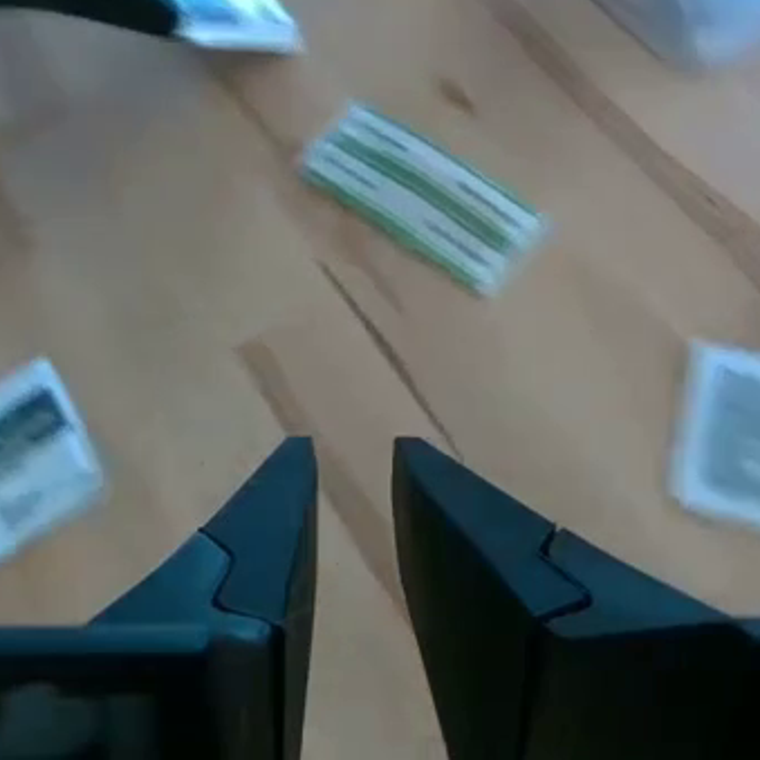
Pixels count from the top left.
Ignoring sideways offset, the small printed packet seen at (12, 442) is ahead of the fingertips along the approach axis by 13.4cm.
Taken left-right from the claw, the small printed packet seen at (12, 442) is located 11.2cm left.
